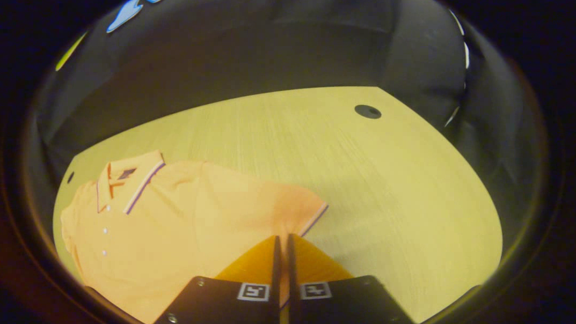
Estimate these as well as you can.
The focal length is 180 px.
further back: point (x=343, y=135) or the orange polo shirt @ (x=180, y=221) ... point (x=343, y=135)
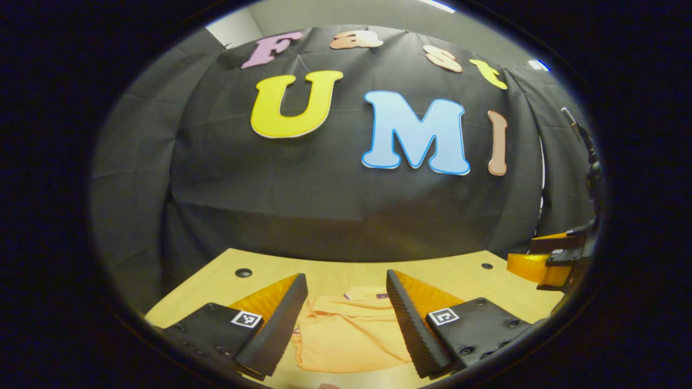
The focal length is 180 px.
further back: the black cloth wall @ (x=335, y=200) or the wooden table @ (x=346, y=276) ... the black cloth wall
